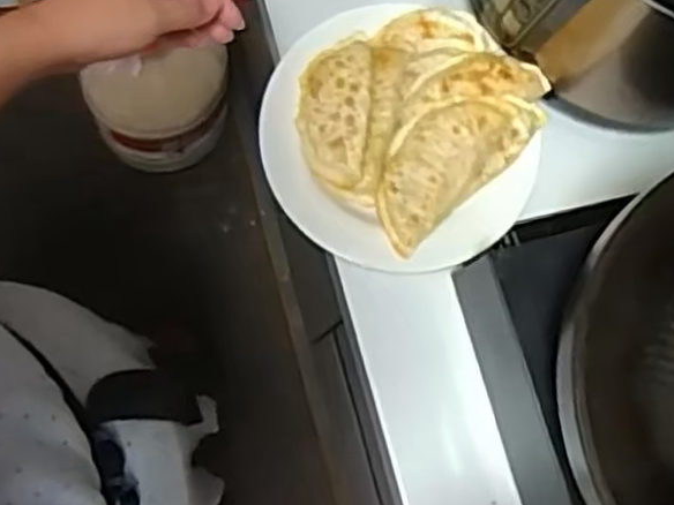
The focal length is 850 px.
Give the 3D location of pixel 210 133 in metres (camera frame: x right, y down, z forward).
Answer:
(-0.200, -0.189, 1.322)

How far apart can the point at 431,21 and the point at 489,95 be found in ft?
0.258

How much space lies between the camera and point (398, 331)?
71.5cm

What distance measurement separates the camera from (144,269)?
1.432 m

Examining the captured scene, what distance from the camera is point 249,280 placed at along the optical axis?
56.36 inches

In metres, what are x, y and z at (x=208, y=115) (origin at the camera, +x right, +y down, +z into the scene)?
(-0.193, -0.205, 1.246)

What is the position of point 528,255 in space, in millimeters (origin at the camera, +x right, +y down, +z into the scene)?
(134, 2, 618)

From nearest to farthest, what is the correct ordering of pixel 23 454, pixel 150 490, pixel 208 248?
pixel 23 454, pixel 150 490, pixel 208 248

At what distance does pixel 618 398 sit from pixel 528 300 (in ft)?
0.282

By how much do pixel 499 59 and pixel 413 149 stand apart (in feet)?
0.324

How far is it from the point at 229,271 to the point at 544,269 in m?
0.881

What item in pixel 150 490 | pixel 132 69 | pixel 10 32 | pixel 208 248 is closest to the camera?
pixel 10 32

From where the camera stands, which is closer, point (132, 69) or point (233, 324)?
point (132, 69)

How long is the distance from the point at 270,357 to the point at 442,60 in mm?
857

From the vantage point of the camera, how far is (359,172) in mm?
668

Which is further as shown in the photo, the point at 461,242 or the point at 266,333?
the point at 266,333

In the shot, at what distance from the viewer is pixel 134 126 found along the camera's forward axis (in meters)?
1.217

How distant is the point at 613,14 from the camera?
24.78 inches

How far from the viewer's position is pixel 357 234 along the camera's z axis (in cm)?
68.0

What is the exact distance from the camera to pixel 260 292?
1439 millimetres

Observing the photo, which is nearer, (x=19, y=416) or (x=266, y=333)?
(x=19, y=416)

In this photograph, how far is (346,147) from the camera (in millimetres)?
663

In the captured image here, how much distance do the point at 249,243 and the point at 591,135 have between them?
77.0 cm
